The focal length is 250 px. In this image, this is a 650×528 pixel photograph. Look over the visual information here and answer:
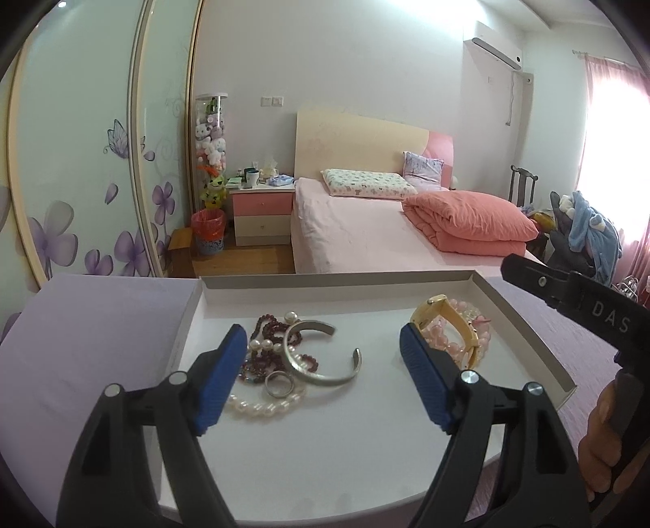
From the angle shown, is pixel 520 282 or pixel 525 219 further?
pixel 525 219

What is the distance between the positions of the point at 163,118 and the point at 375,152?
5.431 ft

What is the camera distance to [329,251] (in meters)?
0.997

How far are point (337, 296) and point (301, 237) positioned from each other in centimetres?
109.7

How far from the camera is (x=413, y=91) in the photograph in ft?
5.687

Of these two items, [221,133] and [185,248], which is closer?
[185,248]

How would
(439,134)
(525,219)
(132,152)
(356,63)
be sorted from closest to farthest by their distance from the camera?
(132,152) → (525,219) → (356,63) → (439,134)

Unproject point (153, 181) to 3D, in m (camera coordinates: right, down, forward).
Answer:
(-1.009, -0.494, 1.168)

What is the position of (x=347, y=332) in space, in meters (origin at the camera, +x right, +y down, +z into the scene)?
(0.022, 0.062, 0.226)

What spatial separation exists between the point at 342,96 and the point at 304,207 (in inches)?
43.44

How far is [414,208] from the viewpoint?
1.384 m

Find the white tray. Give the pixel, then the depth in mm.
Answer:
(337,280), 253 mm

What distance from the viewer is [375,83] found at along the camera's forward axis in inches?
65.78

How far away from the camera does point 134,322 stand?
0.198m

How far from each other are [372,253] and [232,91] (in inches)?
66.67

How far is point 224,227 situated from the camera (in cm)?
172.2

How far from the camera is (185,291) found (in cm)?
25.2

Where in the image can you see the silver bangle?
(321,358)

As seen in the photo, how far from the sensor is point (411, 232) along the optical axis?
125.3 centimetres
